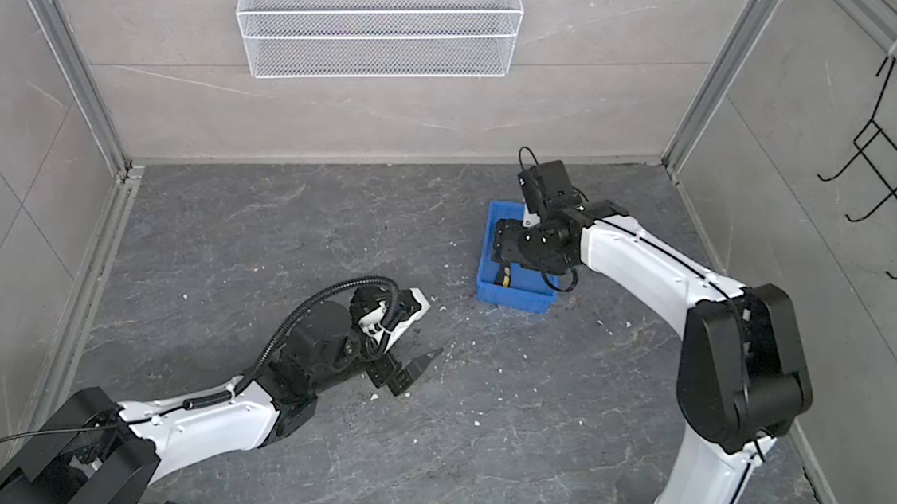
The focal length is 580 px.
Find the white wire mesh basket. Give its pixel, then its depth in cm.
(287, 34), 95.9 cm
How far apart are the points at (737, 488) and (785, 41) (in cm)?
74.7
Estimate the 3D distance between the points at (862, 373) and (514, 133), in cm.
68.1
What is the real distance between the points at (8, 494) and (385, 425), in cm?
53.8
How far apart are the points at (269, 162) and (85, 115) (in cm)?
36.6
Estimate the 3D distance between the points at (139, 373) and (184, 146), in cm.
50.5
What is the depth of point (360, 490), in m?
0.821
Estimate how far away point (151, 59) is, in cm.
107.4
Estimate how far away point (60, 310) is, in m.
1.065
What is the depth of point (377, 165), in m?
1.223
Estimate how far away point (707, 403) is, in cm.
51.4
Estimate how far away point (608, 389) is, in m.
0.919
